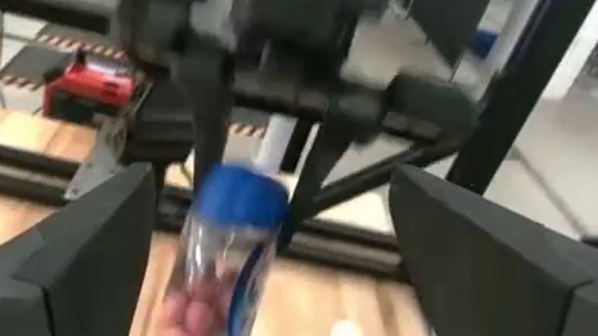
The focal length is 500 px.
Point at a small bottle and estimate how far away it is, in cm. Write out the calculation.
Location: (236, 215)
Edges: (177, 257), (264, 283)
Apparent span = √((264 - 177)² + (283 - 257)²) = 91 px
Physical span ≈ 4.2 cm
Depth = focal length × physical span / apparent span = 500 × 4.2 / 91 = 23.1 cm
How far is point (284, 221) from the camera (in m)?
0.233
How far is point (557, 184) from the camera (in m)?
2.676
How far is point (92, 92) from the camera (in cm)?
169.6
